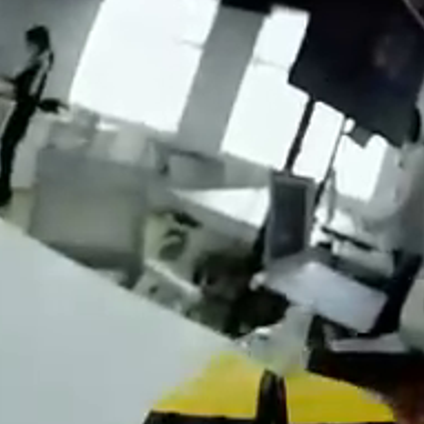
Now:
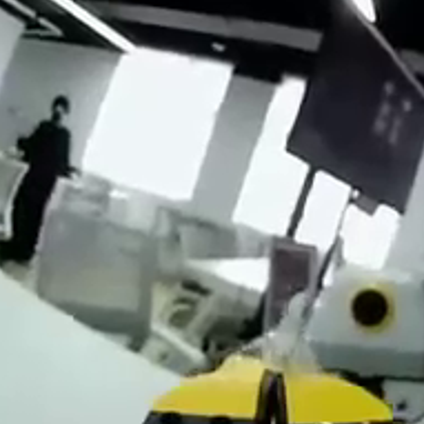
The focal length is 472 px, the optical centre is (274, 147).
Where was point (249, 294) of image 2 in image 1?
[243, 227]
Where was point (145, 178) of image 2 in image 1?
[130, 110]
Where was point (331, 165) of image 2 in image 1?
[332, 99]
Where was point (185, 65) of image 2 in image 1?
out of view
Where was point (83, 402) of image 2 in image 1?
[87, 352]
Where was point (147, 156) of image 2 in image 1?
[135, 88]
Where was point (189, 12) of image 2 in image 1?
out of view
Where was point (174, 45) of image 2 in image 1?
out of view
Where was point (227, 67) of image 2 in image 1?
out of view
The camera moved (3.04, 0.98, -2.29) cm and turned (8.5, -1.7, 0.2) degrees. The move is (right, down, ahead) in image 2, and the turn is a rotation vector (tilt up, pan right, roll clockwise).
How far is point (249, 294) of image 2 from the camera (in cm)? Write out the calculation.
Same point in image 1: (243, 227)
Lens distortion: too large to triangulate
Depth ≈ 216.3 cm
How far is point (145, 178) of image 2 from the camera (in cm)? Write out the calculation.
Same point in image 1: (130, 110)
Lens distortion: too large to triangulate
Depth ≈ 529.7 cm
